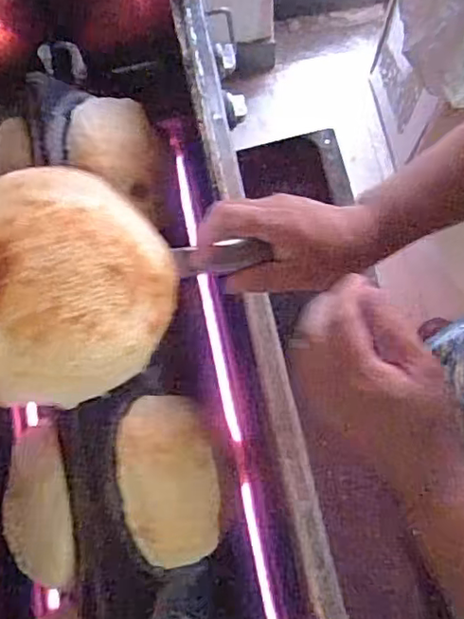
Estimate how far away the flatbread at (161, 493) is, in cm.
50.0
